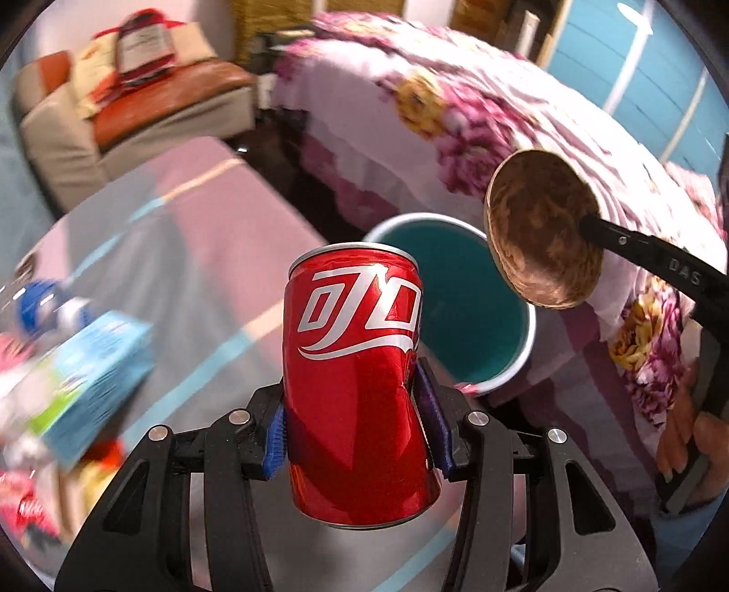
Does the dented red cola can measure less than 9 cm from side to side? Yes.
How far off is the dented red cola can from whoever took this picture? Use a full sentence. The dented red cola can lies at roughly 8.1 cm from the camera.
